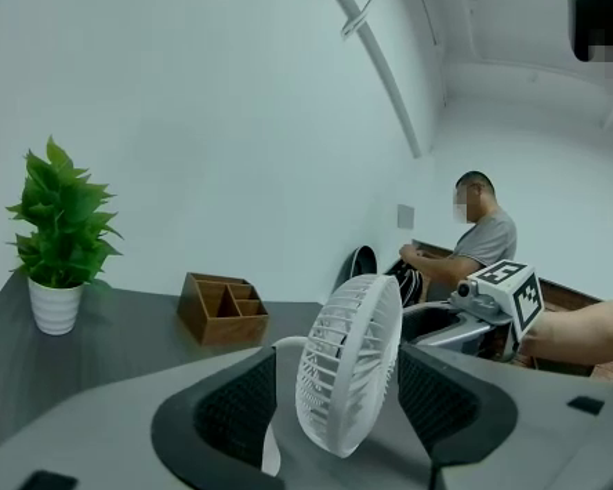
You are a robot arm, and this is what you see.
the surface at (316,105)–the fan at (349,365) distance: 0.9 m
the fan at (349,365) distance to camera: 0.1 m
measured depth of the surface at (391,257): 1.8 m
